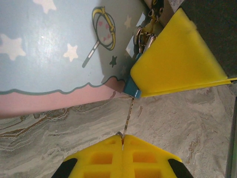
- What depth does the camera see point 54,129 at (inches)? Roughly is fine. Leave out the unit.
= 6
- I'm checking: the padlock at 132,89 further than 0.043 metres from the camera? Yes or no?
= Yes
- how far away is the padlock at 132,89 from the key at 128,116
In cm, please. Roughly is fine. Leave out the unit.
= 12
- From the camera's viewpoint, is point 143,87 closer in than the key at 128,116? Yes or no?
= Yes
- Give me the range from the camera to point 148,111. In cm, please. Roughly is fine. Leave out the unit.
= 25
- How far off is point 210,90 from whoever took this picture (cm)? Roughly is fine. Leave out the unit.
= 44
